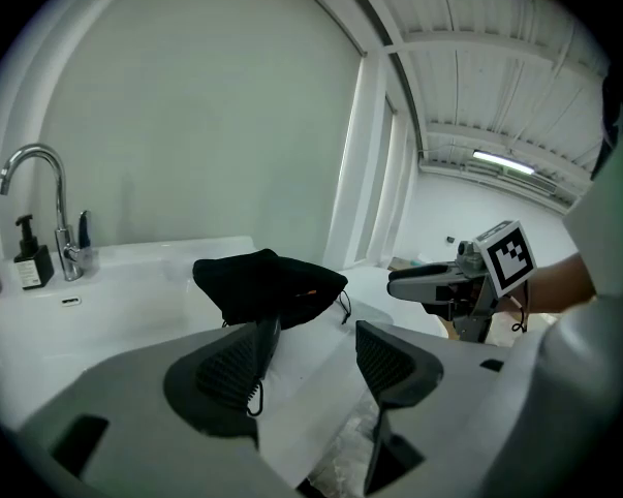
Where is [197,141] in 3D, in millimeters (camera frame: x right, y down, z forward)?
(-383, -369, 393)

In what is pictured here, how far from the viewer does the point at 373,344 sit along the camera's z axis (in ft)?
0.226

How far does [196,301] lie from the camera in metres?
0.295

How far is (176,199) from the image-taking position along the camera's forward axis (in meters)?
0.402

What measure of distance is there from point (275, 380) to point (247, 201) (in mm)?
643

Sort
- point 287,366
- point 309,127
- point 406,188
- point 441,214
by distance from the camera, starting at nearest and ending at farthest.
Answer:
point 287,366
point 309,127
point 406,188
point 441,214

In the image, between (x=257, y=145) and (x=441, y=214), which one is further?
(x=441, y=214)

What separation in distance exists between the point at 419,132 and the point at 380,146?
1666 mm

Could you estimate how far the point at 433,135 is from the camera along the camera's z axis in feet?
6.970

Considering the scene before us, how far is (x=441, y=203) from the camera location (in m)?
3.179

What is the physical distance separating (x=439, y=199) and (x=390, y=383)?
4631 mm

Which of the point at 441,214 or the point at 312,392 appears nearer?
the point at 312,392

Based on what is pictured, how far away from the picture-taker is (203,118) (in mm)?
372

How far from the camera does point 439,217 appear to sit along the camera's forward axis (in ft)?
10.669

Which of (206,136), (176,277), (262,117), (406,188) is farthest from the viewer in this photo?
(406,188)

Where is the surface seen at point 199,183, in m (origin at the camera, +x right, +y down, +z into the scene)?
(-0.389, -0.231, 0.450)

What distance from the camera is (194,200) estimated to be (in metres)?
0.454

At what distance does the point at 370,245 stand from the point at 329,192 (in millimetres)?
1261

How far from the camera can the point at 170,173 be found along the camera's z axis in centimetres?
36.3

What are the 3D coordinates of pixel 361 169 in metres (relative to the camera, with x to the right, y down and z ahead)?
(0.381, -0.602, 1.093)

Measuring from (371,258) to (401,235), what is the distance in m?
1.458

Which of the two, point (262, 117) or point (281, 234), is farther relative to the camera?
point (281, 234)

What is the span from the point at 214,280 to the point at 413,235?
434.9cm
